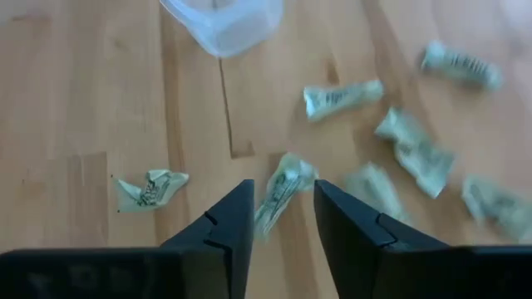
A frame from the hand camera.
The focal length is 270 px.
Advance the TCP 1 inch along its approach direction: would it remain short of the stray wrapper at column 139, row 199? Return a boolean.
true

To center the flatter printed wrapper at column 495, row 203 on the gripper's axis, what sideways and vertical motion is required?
right: 5.4 inches and down: 1.5 inches

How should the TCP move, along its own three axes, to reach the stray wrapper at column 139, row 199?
left: 3.7 inches, down: 1.6 inches and forward: 2.4 inches

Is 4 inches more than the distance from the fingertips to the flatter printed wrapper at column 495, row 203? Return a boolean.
false

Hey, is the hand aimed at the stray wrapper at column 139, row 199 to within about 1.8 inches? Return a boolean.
false

